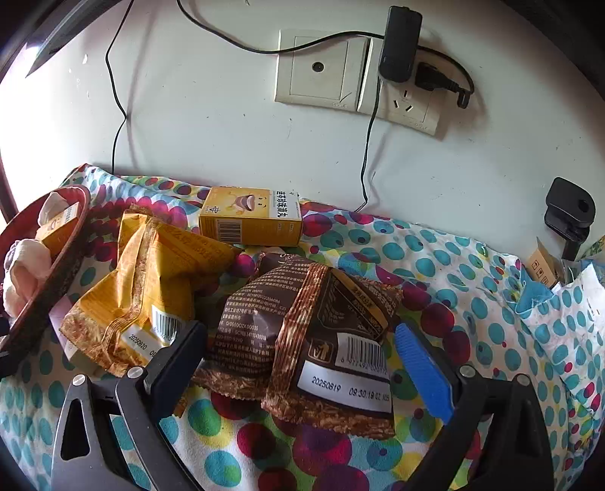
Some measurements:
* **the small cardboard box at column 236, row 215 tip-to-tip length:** 69 mm.
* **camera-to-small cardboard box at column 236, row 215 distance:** 146 mm.
